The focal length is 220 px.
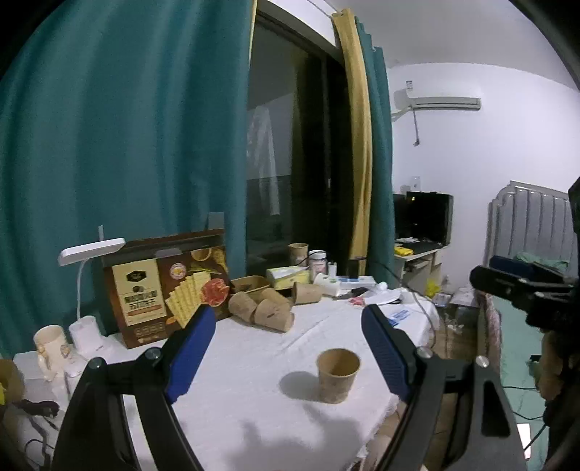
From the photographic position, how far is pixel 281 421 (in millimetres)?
273

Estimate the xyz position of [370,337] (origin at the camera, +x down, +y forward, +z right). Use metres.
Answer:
(0.046, 0.100, 0.042)

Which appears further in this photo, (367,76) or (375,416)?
(367,76)

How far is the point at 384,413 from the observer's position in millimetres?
277

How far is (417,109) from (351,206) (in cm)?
161.9

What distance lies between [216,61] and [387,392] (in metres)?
0.945

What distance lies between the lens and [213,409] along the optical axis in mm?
288

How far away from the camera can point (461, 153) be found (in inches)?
58.64

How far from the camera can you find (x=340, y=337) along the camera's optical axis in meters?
0.509

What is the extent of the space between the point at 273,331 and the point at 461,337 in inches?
75.53

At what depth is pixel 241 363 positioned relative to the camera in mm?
421

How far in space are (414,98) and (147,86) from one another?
91.08 inches

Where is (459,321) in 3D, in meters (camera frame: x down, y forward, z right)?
(0.700, 1.541, 1.624)

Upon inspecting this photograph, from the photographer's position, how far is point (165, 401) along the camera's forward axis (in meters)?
0.051

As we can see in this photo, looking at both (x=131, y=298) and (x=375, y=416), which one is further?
(x=131, y=298)

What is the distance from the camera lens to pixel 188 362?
77mm

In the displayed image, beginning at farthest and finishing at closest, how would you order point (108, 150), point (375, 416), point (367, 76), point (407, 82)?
1. point (407, 82)
2. point (367, 76)
3. point (108, 150)
4. point (375, 416)
